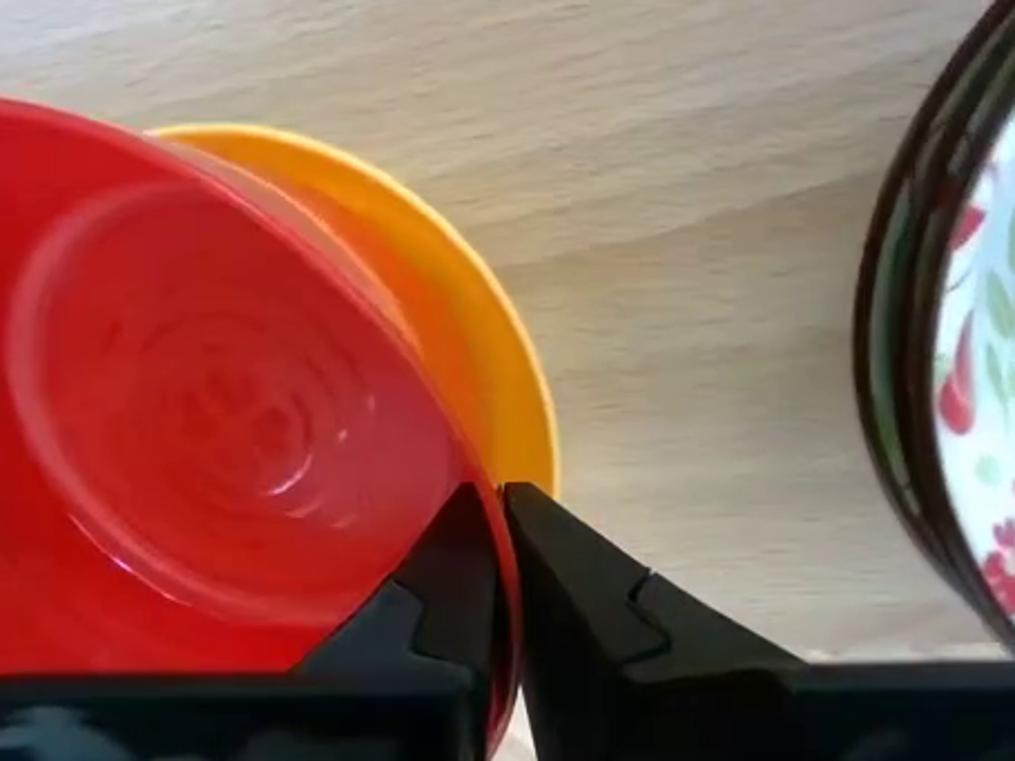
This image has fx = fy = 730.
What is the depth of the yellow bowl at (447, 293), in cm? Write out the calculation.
True size: about 9.8 cm
Edges: (249, 125), (557, 438)
Size in the image = sqrt((557 - 249)^2 + (438 - 125)^2) = 439 px
Depth = focal length * true size / size in the image = 730 * 9.8 / 439 = 16.3 cm
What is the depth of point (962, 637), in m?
0.164
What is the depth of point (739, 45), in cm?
13.9
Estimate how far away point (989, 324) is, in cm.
10.0
